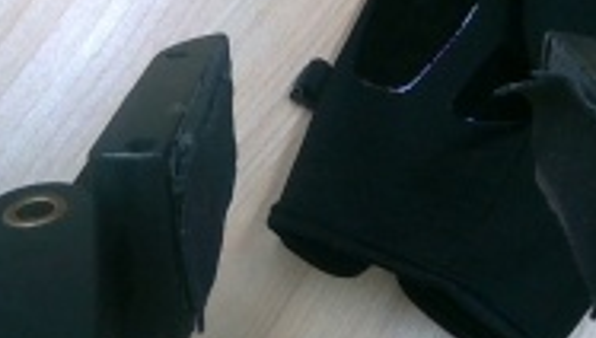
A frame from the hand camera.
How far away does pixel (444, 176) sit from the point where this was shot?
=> 6.9 inches
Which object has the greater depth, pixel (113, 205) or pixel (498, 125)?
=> pixel (498, 125)
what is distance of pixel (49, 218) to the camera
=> 3.0 inches
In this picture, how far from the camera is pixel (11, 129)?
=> 7.7 inches
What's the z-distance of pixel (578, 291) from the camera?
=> 7.0 inches
